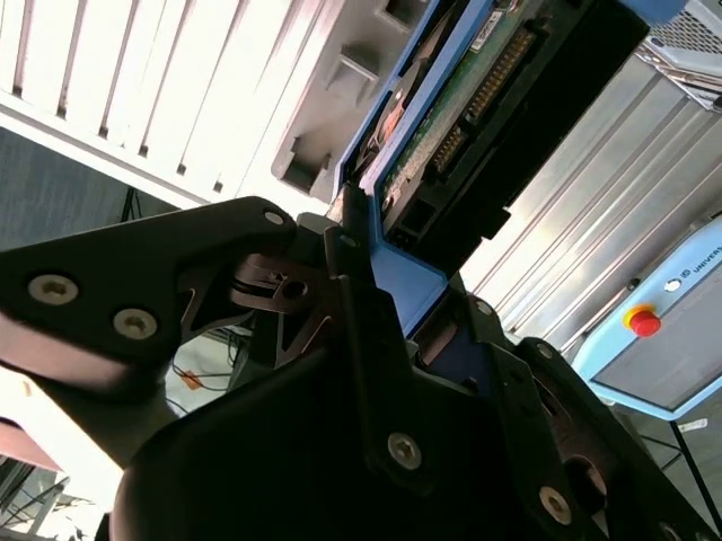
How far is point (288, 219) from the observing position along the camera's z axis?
0.367 ft

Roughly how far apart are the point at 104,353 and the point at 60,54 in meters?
0.46

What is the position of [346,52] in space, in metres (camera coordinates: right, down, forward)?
(-0.011, -0.182, 0.376)

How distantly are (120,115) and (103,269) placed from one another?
16.77 inches

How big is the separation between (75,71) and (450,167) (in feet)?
1.41

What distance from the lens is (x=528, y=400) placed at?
0.09 metres

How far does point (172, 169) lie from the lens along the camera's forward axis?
17.94 inches

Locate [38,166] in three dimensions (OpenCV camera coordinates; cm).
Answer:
(-94.2, -29.9, 129.7)

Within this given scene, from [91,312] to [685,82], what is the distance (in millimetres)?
478

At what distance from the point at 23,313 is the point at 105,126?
451 millimetres

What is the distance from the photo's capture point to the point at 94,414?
65 mm

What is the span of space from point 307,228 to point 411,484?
0.07m

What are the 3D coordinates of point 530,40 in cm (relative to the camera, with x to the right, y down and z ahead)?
(4.2, -5.6, 10.8)

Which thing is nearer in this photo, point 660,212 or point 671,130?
point 671,130

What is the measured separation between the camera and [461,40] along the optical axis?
0.14m

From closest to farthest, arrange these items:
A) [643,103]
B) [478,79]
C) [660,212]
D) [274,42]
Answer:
[478,79], [274,42], [643,103], [660,212]

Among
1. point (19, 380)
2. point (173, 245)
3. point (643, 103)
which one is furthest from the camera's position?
point (643, 103)

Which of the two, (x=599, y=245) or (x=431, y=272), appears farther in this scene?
(x=599, y=245)

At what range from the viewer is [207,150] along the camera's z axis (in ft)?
1.46

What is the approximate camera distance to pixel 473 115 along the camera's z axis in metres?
0.12

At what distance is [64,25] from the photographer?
38.5cm

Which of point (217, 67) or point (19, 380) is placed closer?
point (19, 380)

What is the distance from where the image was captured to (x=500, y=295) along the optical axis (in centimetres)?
54.2
